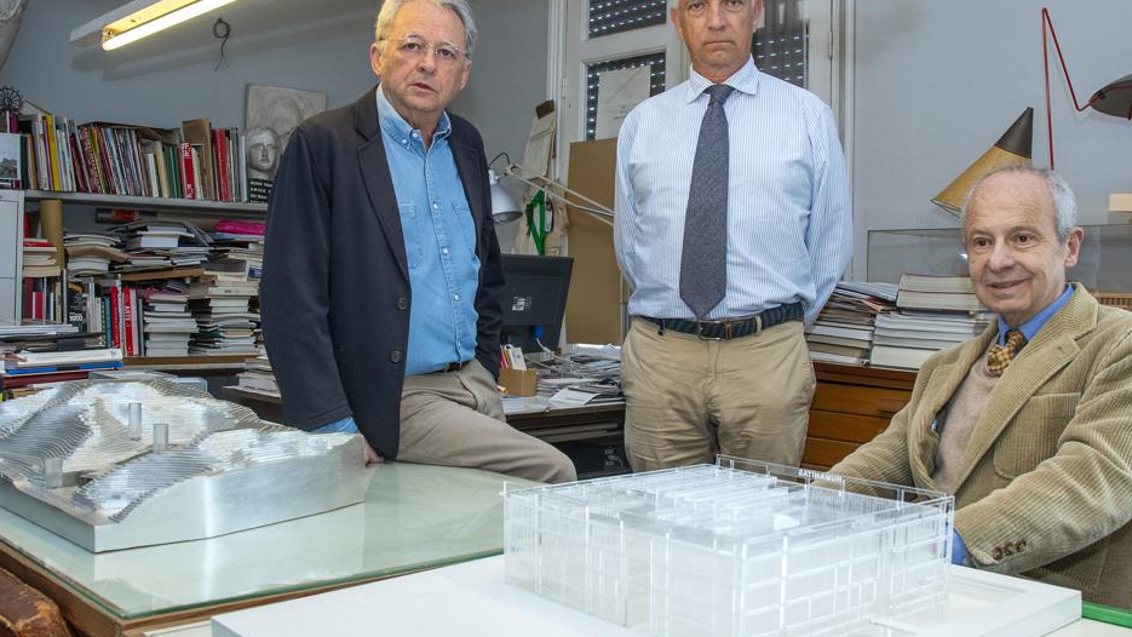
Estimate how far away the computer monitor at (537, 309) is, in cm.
380.5
